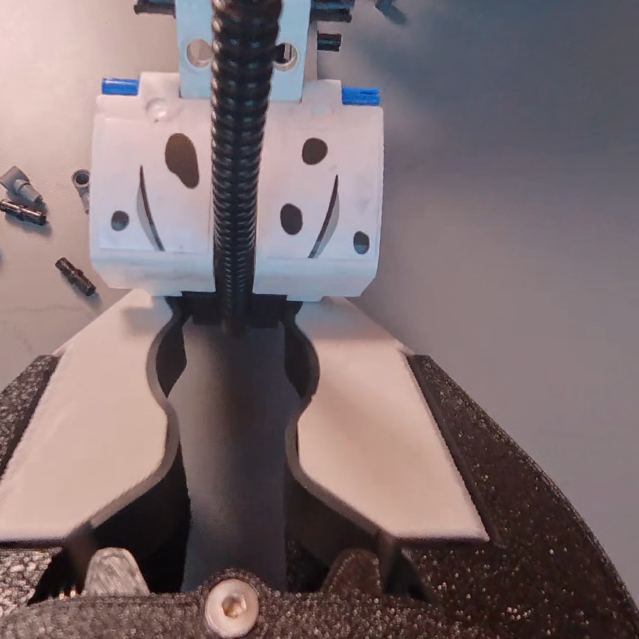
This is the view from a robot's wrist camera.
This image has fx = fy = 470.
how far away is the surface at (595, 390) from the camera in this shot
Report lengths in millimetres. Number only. 187
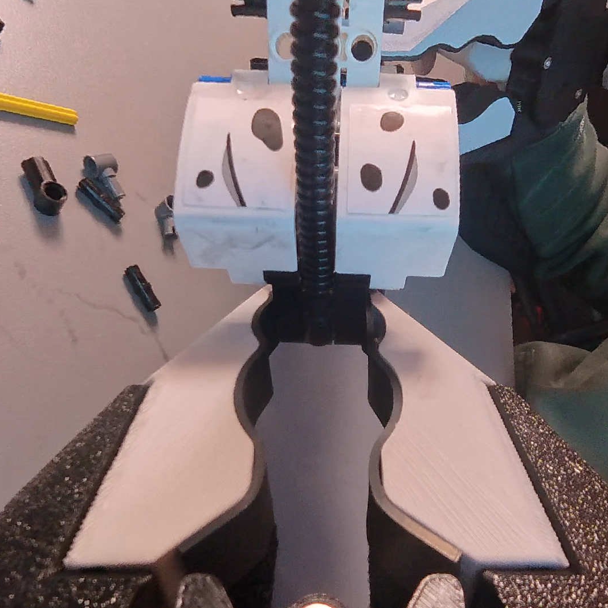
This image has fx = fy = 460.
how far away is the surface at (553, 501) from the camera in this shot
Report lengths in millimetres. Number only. 67
